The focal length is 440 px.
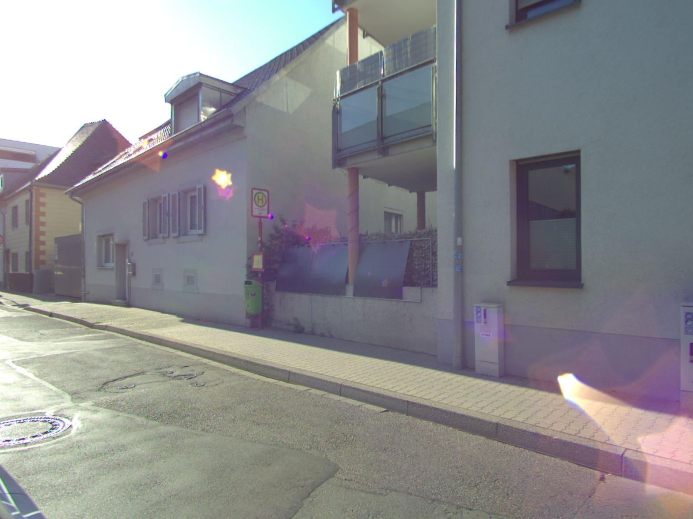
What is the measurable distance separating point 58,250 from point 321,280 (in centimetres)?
1998

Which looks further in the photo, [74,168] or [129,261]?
[74,168]

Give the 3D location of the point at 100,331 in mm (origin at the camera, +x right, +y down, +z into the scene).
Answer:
(-5704, 1630, 10217)

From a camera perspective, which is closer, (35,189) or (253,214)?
(253,214)

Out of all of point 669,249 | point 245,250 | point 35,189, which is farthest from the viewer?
point 35,189

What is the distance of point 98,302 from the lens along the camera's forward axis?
54.2 ft

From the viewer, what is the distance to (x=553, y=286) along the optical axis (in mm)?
5301

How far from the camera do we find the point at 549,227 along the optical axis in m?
5.63

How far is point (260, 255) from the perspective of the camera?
959 centimetres

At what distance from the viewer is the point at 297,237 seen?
965 cm

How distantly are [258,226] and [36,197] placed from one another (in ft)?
73.3

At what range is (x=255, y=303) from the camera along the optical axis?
9.41 m

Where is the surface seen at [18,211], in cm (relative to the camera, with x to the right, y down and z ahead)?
(-2067, -293, 2775)

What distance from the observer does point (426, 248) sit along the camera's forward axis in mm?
7177

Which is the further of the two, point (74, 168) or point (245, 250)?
point (74, 168)

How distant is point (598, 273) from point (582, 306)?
15.8 inches

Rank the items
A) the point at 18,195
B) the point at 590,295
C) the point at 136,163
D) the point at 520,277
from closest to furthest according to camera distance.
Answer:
the point at 590,295 → the point at 520,277 → the point at 136,163 → the point at 18,195

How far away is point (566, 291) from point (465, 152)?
7.26 feet

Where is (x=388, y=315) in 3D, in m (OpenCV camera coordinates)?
(0.71, 0.92, 7.42)

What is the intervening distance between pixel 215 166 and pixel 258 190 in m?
2.03

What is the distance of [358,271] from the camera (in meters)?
7.90

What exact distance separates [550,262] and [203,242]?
8.50 metres

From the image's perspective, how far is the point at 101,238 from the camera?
699 inches
